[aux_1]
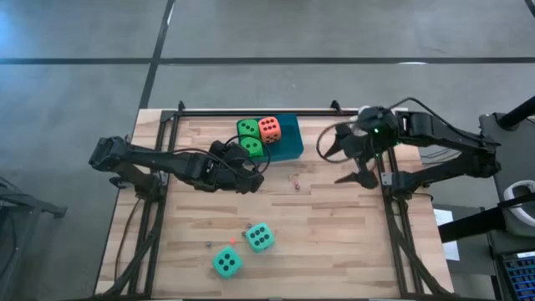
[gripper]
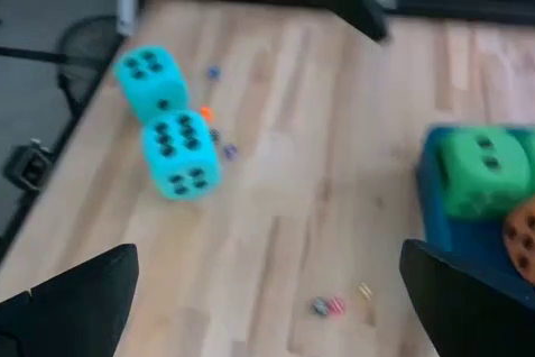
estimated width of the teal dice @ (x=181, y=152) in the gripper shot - 78 mm.
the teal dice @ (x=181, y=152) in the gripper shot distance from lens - 418 mm.
